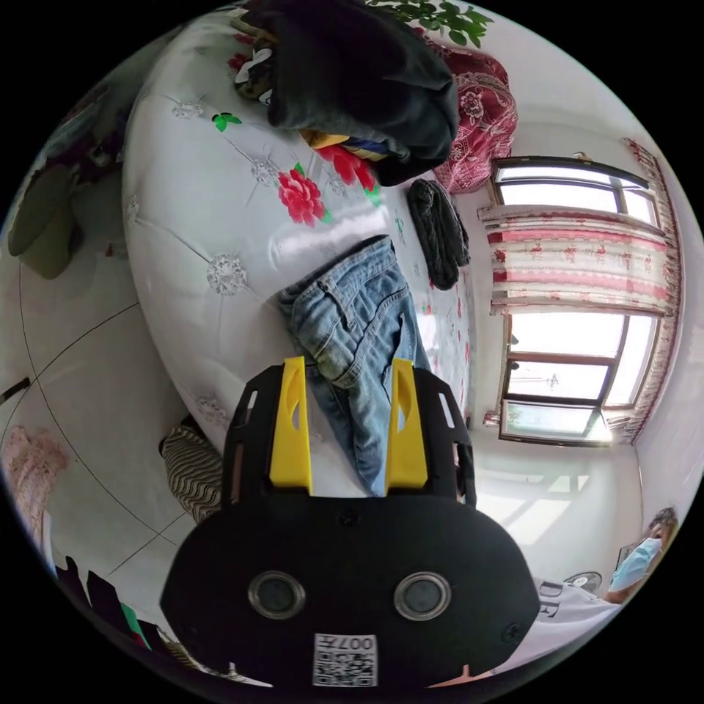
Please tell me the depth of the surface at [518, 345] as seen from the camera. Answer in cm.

216.0

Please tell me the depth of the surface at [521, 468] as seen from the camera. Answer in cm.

193.6

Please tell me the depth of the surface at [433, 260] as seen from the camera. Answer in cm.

69.2

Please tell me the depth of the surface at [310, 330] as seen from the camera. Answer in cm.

19.4

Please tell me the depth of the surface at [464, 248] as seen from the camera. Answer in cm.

68.0

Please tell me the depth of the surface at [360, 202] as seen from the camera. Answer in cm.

34.2

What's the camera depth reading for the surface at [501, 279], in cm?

167.1

